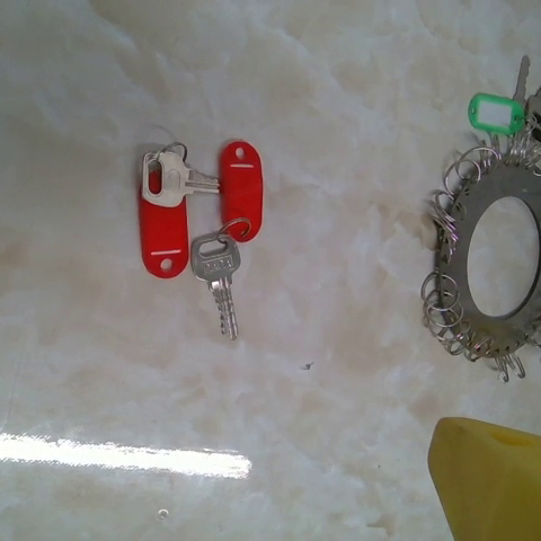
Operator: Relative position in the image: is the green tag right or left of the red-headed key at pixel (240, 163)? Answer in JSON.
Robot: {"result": "right"}
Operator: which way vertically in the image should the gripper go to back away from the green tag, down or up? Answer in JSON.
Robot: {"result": "down"}
